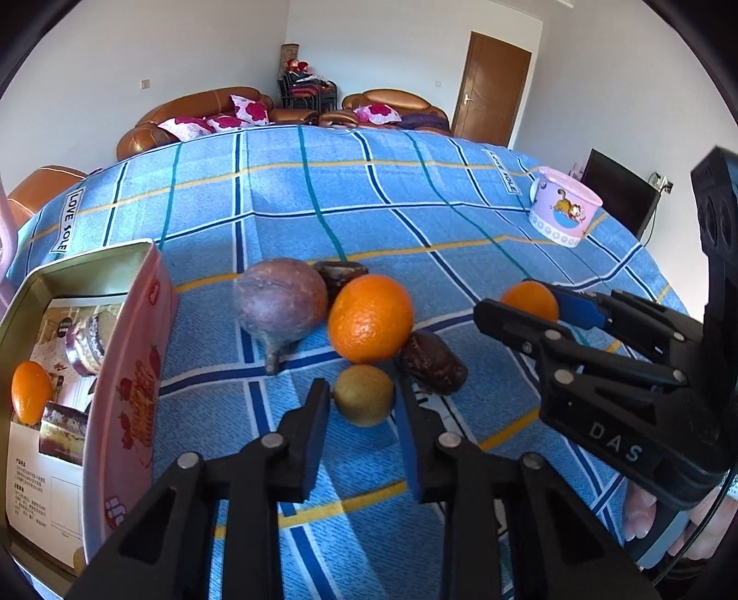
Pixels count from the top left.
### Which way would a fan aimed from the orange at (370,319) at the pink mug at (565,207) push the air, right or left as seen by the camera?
right

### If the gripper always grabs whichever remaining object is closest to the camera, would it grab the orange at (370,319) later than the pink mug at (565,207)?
no

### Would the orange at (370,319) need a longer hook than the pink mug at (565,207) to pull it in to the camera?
no

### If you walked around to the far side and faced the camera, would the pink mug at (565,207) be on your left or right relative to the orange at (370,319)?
left

